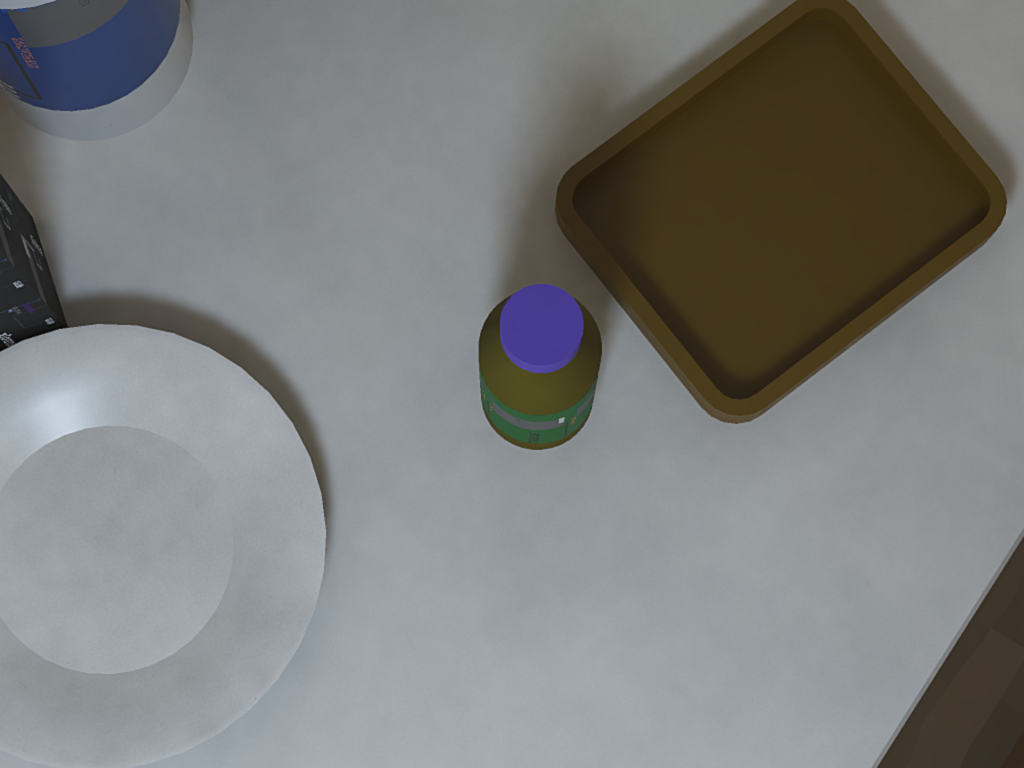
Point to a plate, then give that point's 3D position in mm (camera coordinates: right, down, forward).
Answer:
(144, 545), at (-148, 65, 942)

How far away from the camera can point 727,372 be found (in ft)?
3.140

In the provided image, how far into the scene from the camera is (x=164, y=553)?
94.1 cm

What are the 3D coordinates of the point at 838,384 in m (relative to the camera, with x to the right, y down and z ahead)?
(0.134, 0.000, 0.959)

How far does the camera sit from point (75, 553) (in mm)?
941

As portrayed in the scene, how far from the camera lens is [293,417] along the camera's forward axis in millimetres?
956

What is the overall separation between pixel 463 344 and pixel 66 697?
0.214m

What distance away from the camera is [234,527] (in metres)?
0.943

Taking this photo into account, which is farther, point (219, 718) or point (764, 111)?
point (764, 111)

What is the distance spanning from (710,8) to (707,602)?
0.253m

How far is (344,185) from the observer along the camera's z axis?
97.6cm

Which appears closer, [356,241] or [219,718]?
[219,718]

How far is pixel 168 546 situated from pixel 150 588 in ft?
0.060

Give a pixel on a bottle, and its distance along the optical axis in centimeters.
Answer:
(539,367), 83.3 centimeters

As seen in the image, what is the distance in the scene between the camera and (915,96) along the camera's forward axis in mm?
966

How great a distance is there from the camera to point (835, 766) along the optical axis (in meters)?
0.928

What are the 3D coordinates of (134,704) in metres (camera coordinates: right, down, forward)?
(-0.149, 0.127, 0.923)

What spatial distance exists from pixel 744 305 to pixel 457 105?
0.148 m
